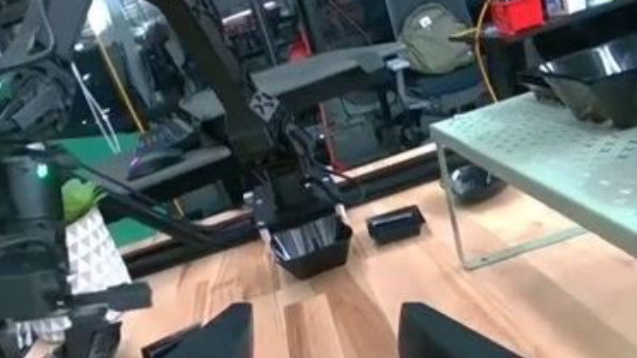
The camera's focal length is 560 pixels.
Depth check: is the surface at column 610, row 120 in front of the surface at column 392, row 211 from the camera's point of view? Answer: Yes
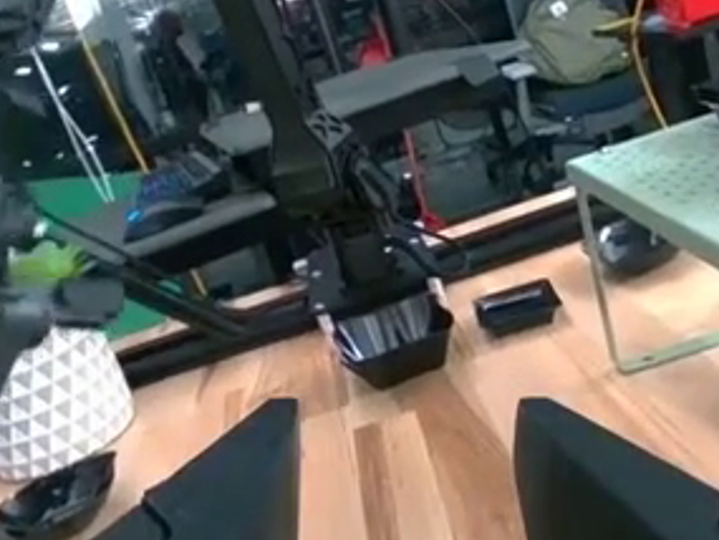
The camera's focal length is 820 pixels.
Depth check: is the surface at column 710, row 311 in front of the surface at column 664, row 11 from the camera's point of view? Answer: Yes
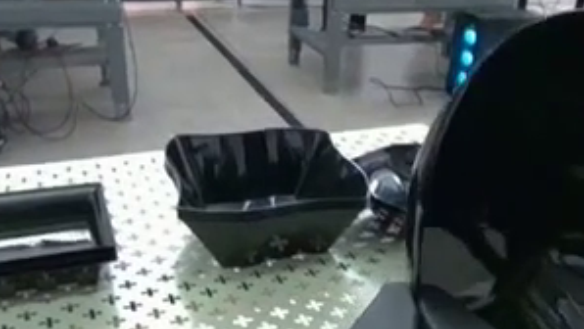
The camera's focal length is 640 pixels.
Depth check: is the surface at column 6, row 130 in front of the surface at column 210, row 304 from the camera's point of view? Answer: No
